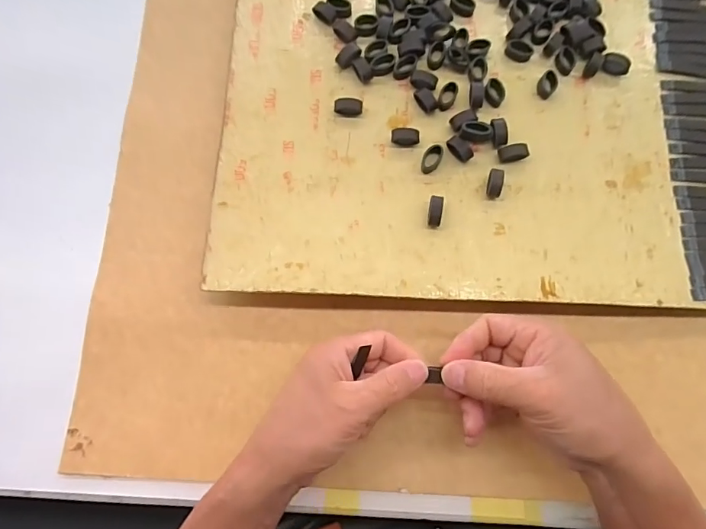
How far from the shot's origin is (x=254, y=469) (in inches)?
10.15

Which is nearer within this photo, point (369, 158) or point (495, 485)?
point (495, 485)

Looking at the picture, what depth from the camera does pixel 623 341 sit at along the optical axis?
13.47 inches

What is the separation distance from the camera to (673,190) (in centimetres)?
35.2

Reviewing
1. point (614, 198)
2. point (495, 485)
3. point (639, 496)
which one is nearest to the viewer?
point (639, 496)

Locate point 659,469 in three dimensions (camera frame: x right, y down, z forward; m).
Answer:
(0.170, 0.114, 0.252)

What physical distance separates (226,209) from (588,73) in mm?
312

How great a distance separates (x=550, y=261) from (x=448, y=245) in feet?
0.250

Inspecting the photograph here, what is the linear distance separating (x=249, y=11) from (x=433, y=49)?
0.532 ft

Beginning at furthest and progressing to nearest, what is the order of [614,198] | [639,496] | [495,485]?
[614,198], [495,485], [639,496]

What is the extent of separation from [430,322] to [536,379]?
99 mm

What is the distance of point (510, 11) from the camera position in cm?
38.4

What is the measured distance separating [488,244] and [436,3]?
20.6 cm

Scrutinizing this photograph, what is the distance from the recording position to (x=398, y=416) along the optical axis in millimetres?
332

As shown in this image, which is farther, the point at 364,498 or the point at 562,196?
the point at 562,196

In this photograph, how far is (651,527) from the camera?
26.2 cm

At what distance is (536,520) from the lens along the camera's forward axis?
12.28 inches

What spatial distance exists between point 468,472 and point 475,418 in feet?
0.212

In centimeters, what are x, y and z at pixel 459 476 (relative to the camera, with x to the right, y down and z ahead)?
(7.4, 14.9, 31.8)

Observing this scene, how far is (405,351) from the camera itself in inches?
11.77

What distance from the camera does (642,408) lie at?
33.1 centimetres

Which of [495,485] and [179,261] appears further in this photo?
[179,261]

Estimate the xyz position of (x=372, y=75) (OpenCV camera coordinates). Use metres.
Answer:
(0.016, -0.154, 0.371)
